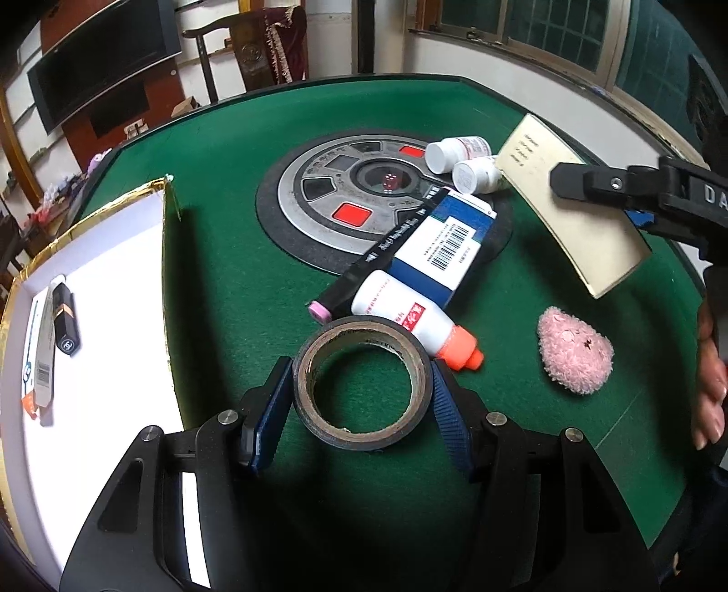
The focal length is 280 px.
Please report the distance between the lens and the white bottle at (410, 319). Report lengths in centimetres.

12.5 centimetres

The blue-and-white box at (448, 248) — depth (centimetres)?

13.7 centimetres

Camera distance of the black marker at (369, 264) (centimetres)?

15.0 centimetres

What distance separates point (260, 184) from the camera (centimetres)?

22.2 centimetres

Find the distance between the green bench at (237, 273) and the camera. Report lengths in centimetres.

16.7 centimetres

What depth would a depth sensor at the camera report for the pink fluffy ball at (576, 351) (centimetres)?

10.9 centimetres

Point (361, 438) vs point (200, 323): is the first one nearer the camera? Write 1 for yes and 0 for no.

1

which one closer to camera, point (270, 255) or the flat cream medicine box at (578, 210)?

the flat cream medicine box at (578, 210)

